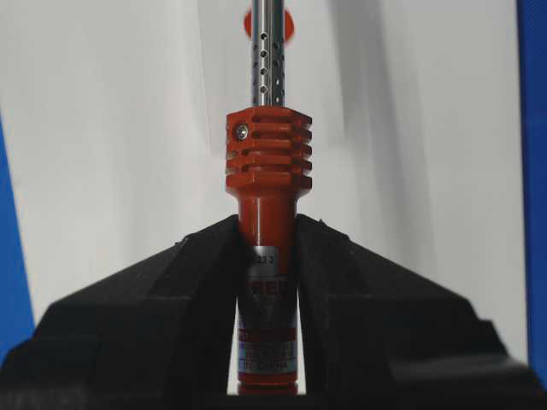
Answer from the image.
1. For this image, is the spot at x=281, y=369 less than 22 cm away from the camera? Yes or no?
yes
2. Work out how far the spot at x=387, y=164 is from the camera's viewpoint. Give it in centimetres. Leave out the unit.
24.7
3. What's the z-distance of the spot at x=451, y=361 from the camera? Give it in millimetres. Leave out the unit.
69
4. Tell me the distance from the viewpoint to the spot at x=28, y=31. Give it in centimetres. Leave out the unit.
22.8
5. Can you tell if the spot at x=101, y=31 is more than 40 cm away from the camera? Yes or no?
no
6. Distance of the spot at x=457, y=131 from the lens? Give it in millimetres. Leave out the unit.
249
